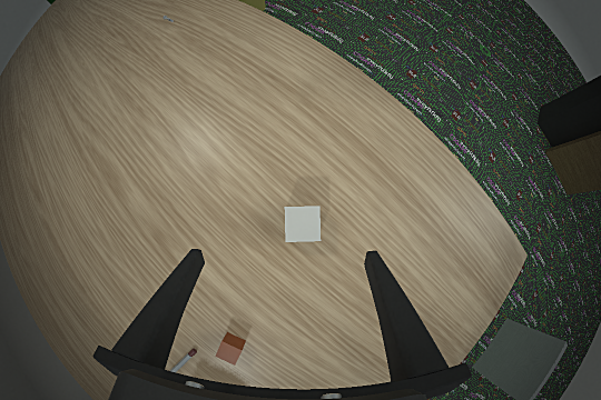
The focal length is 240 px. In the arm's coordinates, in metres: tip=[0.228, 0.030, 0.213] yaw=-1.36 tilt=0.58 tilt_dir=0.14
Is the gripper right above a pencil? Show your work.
Pencil: pixel (184, 360)
Spot straight below the gripper: (287, 240)
Error right in the image ≈ -0.138 m
Error up in the image ≈ -0.168 m
Image right, in the arm's axes = (cos(yaw), sin(yaw)) = (cos(-1.36), sin(-1.36)) = (0.209, -0.978)
Image up, in the arm's axes = (-sin(yaw), cos(yaw)) = (0.978, 0.209)
Move = error right × image right + error up × image up = -0.138 × (0.209, -0.978) + (-0.168) × (0.978, 0.209) = (-0.193, 0.100) m
New position = tip + move = (0.228, 0.030) + (-0.193, 0.100) = (0.035, 0.130) m
Length of the move = √((-0.193)² + 0.100²) = 0.217 m
Lined up (within 0.02 m)? 0.217 ≥ 0.02, so no
